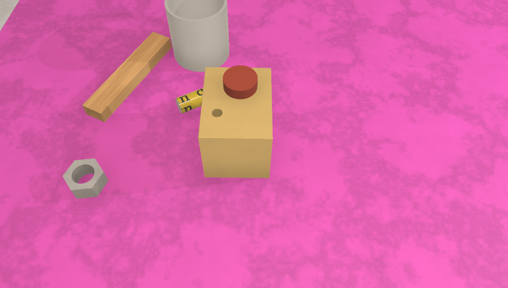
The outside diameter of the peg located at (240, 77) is 3.8 cm.
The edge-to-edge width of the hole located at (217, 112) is 1.1 cm.
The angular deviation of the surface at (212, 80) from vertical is 90 degrees.
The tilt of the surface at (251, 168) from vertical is 0 degrees.
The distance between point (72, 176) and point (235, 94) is 20.3 cm.
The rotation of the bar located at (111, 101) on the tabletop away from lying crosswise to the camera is 63 degrees.
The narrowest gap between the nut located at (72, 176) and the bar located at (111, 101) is 6.7 cm.
